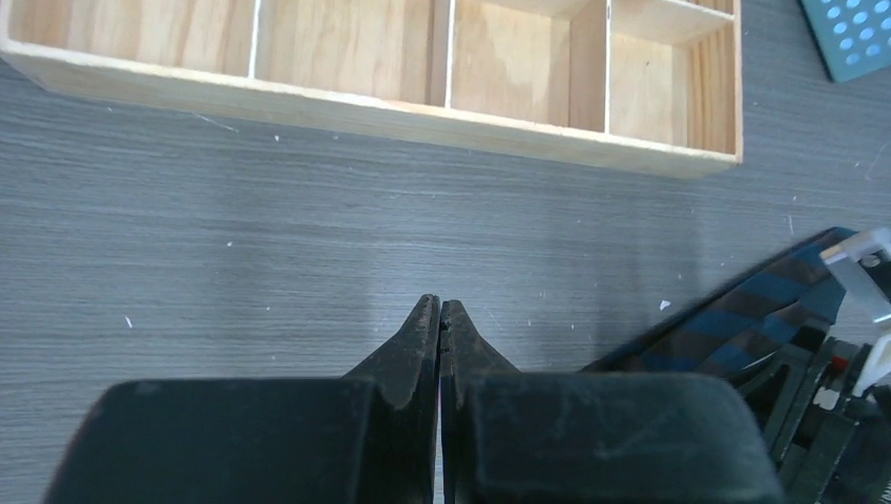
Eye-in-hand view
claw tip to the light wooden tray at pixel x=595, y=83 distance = 235 millimetres
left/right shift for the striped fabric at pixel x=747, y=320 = 245 millimetres right
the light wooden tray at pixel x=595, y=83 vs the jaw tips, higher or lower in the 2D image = higher
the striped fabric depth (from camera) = 361 millimetres
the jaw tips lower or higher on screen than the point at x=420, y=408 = higher
